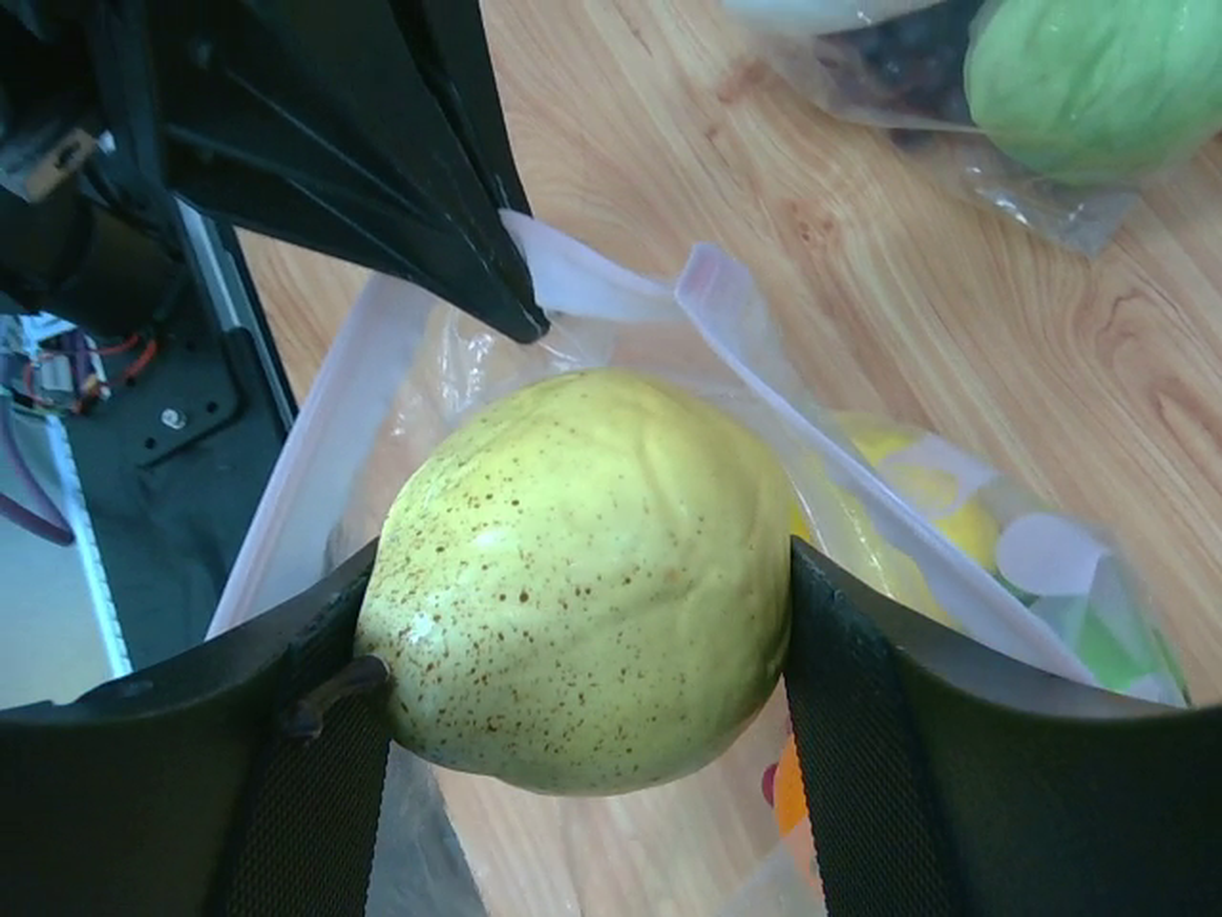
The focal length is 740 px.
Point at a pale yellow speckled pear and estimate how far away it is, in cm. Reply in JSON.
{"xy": [575, 616], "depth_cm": 9.8}
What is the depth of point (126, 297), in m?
0.379
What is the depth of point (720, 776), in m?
0.311
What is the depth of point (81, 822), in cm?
5.4
